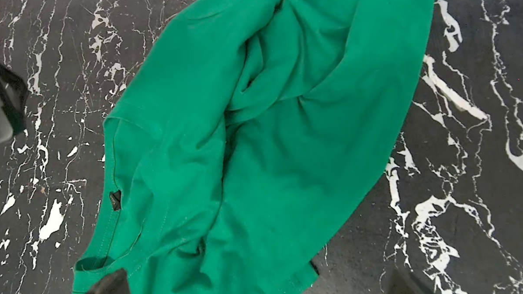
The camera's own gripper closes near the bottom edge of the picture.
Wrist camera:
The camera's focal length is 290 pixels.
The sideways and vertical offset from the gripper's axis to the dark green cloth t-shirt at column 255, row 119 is 0.2 inches to the left and 1.7 inches down.
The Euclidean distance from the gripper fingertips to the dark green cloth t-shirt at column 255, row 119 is 8.1 inches.
